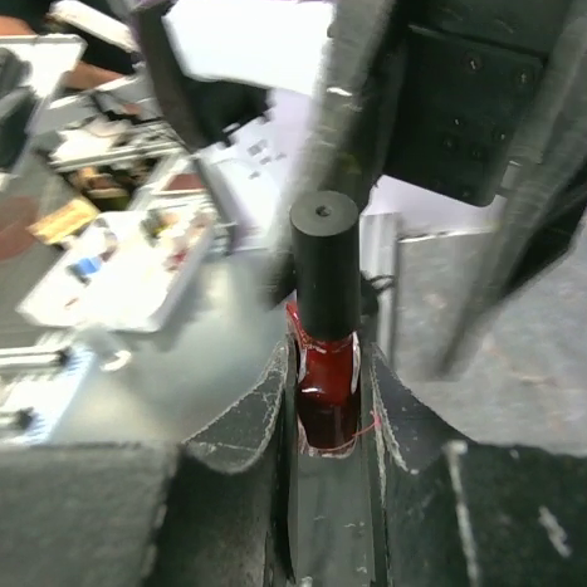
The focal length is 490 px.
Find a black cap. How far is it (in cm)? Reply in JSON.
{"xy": [323, 216], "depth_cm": 10.5}
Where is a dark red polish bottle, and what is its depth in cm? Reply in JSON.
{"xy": [323, 316], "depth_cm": 11.8}
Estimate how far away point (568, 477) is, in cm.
3.4
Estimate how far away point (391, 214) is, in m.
0.86
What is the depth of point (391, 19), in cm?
12.3
